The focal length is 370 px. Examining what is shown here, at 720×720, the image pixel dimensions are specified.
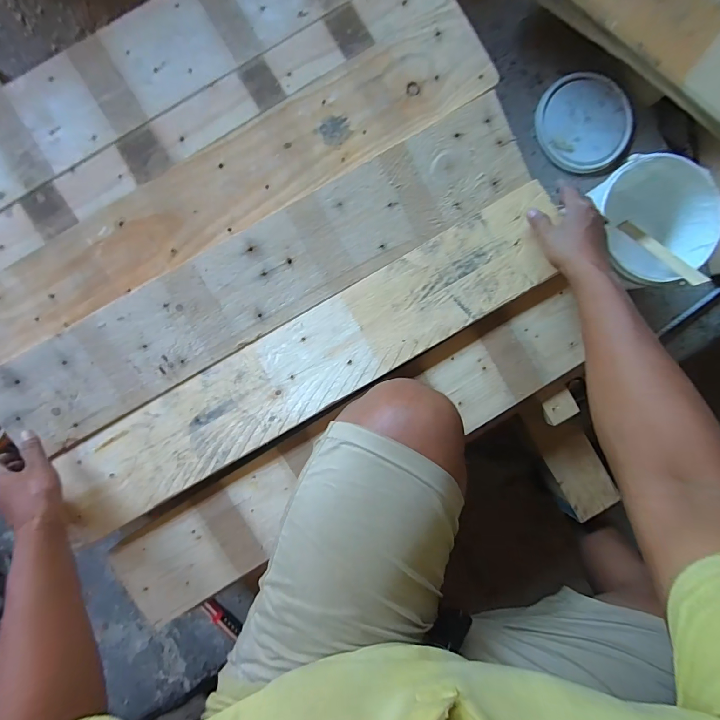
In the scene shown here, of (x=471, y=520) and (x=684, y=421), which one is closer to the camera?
(x=684, y=421)

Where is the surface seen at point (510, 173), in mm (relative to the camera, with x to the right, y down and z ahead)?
(214, -265, 532)

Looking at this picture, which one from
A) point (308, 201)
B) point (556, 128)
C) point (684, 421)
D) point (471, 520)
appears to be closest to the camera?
point (684, 421)

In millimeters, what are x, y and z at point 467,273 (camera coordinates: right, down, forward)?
(150, -121, 520)

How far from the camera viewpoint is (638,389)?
35.3cm

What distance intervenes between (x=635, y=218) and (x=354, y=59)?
0.523 m

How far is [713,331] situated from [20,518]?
1162 mm

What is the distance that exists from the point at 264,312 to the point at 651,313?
756mm

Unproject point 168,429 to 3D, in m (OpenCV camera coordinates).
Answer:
(-0.261, 0.094, 0.509)

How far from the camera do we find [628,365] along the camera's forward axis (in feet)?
1.206

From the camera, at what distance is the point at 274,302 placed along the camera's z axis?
0.511m

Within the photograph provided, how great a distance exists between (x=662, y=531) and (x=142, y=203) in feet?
2.230

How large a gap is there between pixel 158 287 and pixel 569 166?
2.404 feet

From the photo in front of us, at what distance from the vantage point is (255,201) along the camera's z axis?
0.513 metres

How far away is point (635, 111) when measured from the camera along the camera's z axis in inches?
28.51

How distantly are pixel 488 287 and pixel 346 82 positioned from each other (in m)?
0.347

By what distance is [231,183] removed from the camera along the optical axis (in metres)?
0.510

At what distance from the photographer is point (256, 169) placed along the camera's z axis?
0.515 m

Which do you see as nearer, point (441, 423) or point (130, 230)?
point (441, 423)

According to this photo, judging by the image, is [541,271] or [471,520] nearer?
[541,271]

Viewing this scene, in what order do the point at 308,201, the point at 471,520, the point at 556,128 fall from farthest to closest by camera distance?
the point at 471,520 > the point at 556,128 > the point at 308,201

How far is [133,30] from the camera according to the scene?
50.6 centimetres

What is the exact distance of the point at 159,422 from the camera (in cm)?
51.2
